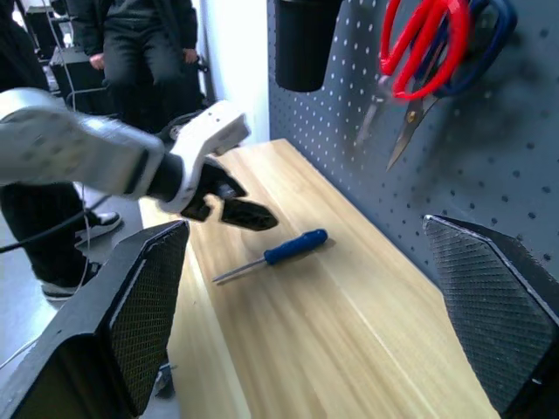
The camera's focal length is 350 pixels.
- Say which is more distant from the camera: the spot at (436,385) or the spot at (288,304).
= spot at (288,304)
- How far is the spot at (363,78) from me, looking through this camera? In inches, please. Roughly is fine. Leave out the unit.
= 17
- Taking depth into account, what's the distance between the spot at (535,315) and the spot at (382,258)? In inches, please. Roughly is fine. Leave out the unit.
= 14
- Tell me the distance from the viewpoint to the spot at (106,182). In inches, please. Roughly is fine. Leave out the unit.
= 11
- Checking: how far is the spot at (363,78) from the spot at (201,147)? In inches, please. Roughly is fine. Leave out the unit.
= 9
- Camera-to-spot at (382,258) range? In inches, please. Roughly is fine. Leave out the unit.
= 16
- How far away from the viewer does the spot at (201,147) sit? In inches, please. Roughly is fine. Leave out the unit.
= 13
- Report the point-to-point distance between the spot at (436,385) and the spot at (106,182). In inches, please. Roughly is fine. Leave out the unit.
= 13
